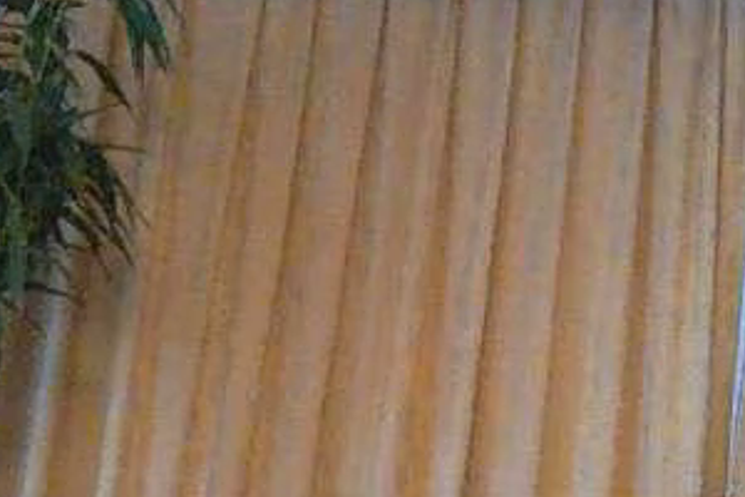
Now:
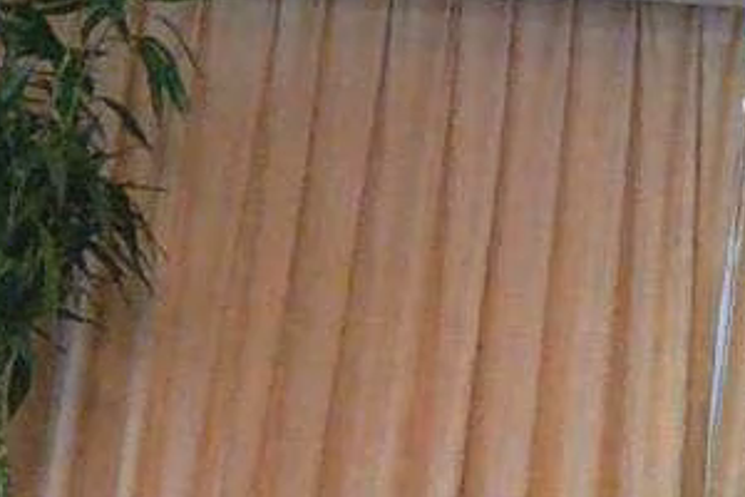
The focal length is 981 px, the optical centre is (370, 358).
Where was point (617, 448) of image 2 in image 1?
[633, 432]
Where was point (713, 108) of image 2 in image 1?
[738, 67]
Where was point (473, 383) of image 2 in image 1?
[478, 363]
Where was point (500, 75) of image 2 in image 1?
[508, 32]
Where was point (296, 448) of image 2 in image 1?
[290, 432]
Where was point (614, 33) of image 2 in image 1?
out of view
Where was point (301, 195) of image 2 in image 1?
[295, 161]
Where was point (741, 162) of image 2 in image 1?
out of view
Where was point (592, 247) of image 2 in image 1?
[607, 216]
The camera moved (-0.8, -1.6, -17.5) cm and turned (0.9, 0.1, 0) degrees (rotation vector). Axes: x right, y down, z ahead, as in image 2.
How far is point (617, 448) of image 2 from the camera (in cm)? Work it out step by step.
Same point in image 1: (633, 432)
Lens distortion: small
Corrected for the turn = (633, 432) rotated by (-0.9, -0.1, 0) degrees = (632, 447)
Shift in x = 632 - 617 = 15 px
Pixels from centre = 632 - 370 = 262 px
Depth = (focal length * move right - pixels from centre * move ahead) / shift = (981 * (-0.8) - 262 * (-17.5)) / 15 = (-784.8 - (-4585)) / 15 = 3800.2 / 15 = 253.3 cm
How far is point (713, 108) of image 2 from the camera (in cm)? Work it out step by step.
Same point in image 1: (738, 67)
Lens distortion: small
Corrected for the turn = (738, 67) rotated by (-0.9, -0.1, 0) degrees = (734, 84)
Shift in y = 84 - 108 = -24 px
Pixels from centre = 84 - 358 = -274 px
Depth = (focal length * move down - pixels from centre * move ahead) / shift = (981 * (-1.6) - (-274) * (-17.5)) / (-24) = (-1569.6 - 4795) / (-24) = -6364.6 / (-24) = 265.2 cm
